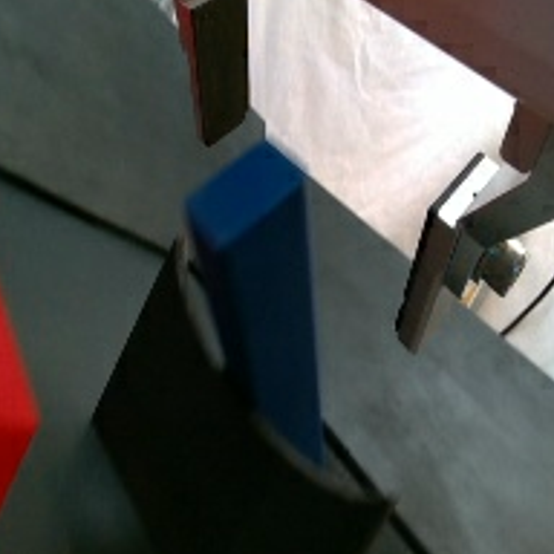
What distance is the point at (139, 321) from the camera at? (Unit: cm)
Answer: 19.8
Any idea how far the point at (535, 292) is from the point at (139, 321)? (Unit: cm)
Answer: 49.8
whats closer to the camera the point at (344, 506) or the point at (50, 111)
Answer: point at (344, 506)
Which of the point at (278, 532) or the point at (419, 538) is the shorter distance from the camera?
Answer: point at (278, 532)
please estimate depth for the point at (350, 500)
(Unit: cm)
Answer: 13.5
